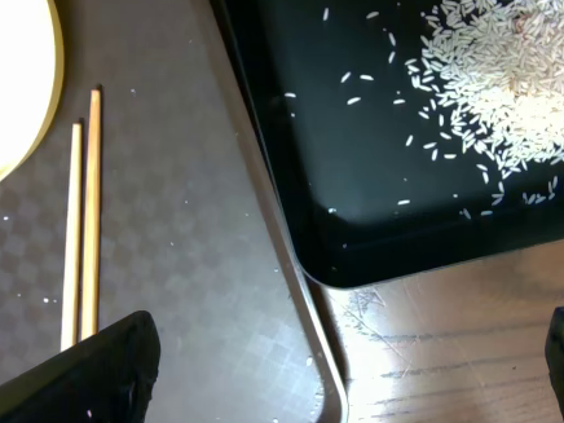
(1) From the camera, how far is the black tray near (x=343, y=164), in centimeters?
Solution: 24.0 centimetres.
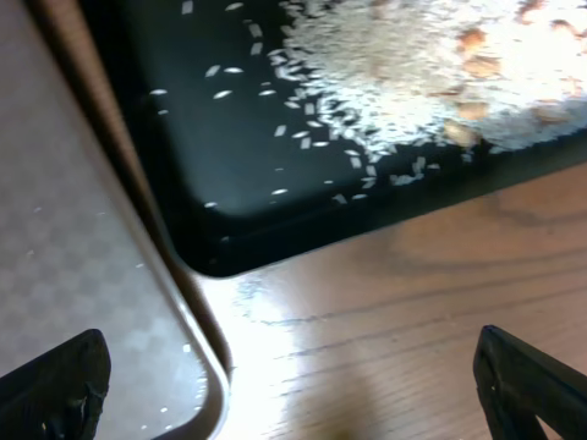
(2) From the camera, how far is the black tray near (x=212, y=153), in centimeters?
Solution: 22.9 centimetres.
